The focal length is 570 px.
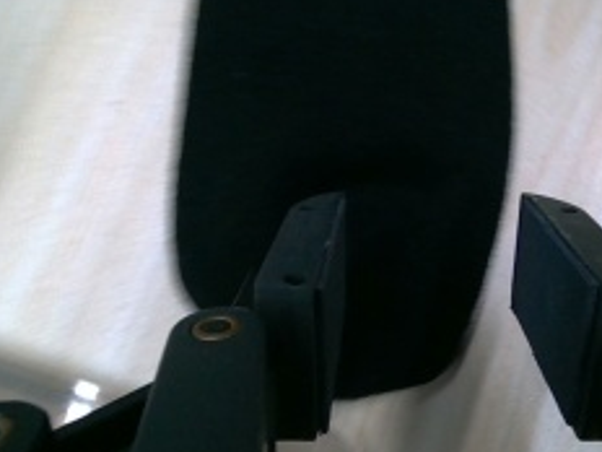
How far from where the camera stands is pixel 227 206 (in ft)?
0.405

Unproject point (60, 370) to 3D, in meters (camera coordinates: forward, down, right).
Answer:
(0.125, 0.030, -0.049)

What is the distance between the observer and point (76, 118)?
0.441 feet

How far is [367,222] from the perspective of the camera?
0.381ft

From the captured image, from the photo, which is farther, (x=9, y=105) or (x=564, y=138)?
(x=9, y=105)

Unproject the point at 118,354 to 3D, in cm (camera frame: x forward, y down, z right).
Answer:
(12.3, 2.7, -3.7)

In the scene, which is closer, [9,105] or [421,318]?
[421,318]

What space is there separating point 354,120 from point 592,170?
51mm

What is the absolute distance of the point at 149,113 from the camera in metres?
0.131

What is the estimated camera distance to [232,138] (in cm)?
12.6

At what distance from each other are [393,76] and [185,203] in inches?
2.04

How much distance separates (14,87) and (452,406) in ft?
0.390

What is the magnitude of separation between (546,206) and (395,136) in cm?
4.6

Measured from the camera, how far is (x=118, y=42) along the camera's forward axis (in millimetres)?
136

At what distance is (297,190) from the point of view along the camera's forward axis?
4.75 inches

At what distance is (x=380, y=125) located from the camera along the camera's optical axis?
0.389 feet

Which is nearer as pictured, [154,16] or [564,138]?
[564,138]

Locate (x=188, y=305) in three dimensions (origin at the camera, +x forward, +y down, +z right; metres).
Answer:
(0.122, 0.016, -0.023)

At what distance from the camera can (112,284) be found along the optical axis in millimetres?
126

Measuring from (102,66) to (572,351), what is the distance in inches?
4.57

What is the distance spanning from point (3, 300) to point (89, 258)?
2.0 centimetres
